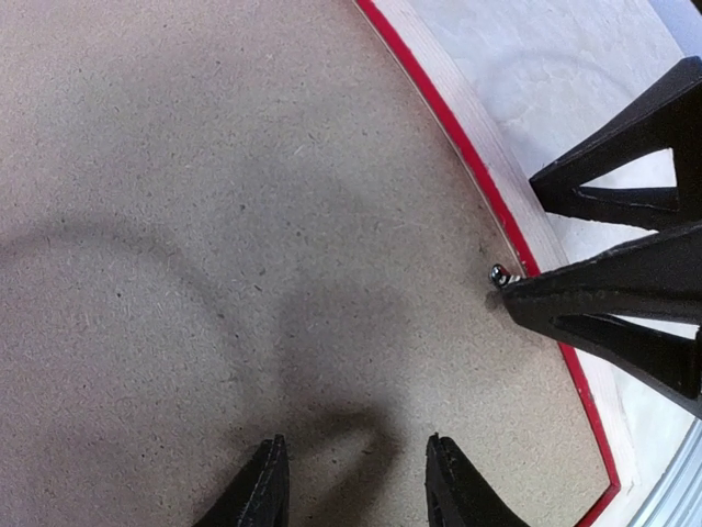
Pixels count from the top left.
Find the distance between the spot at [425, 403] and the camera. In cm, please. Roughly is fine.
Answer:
~11 centimeters
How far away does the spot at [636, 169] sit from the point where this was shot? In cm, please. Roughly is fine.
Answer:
~18 centimeters
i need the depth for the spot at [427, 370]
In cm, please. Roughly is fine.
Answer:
~11 centimeters
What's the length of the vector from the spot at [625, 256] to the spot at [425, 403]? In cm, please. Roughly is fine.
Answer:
~7 centimeters
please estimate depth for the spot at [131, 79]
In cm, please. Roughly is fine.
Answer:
~10 centimeters
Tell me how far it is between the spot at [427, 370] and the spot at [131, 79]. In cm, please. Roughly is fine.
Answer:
~13 centimeters
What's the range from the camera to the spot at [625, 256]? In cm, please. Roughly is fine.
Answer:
~7 centimeters
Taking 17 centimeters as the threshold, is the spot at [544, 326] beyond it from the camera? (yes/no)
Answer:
No
